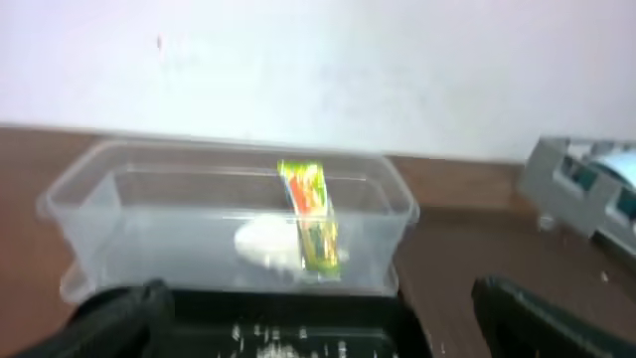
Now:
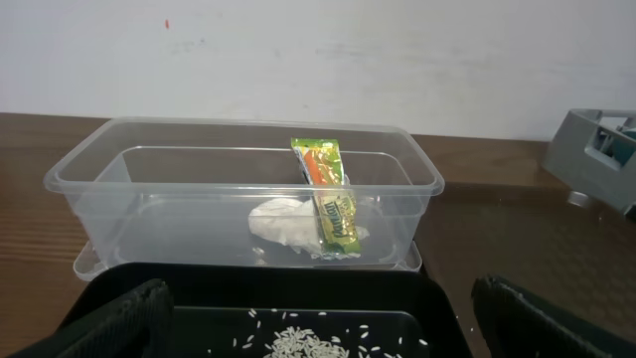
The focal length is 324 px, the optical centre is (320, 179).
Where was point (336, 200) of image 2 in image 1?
[319, 224]
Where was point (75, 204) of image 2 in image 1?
[65, 225]
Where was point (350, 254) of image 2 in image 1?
[331, 277]
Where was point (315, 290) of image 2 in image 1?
[297, 312]
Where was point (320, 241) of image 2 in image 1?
[303, 264]
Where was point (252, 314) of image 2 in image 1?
[236, 337]
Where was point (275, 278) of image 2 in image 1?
[259, 301]
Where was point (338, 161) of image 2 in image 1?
[322, 186]
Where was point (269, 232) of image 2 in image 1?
[254, 255]
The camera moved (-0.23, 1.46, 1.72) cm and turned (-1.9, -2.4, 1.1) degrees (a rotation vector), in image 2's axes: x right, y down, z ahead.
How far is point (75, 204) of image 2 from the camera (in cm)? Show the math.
Match in image 1: (65, 225)
Lens distortion: small
With the camera's turn undone = (65, 225) rotated by (1.9, 2.4, -1.1) degrees = (88, 217)
Parallax in x = 88 − 75 = 13 px
Pixels from centre = 88 − 320 = -232 px
Depth = (focal length × move right − pixels from centre × move ahead) ÷ parallax = (324 × (-0.23) − (-232) × 1.72) ÷ 13 = (-74.52 − (-399.04)) ÷ 13 = 324.52 ÷ 13 = 25.0 cm
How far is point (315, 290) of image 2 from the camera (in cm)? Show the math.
Match in image 1: (297, 312)
Lens distortion: small
With the camera's turn undone = (297, 312) rotated by (1.9, 2.4, -1.1) degrees = (313, 300)
Parallax in y = 300 − 290 = 10 px
Pixels from centre = 300 − 179 = 121 px
Depth = (focal length × move down − pixels from centre × move ahead) ÷ parallax = (324 × 1.46 − 121 × 1.72) ÷ 10 = (473.04 − 208.12) ÷ 10 = 264.92 ÷ 10 = 26.5 cm
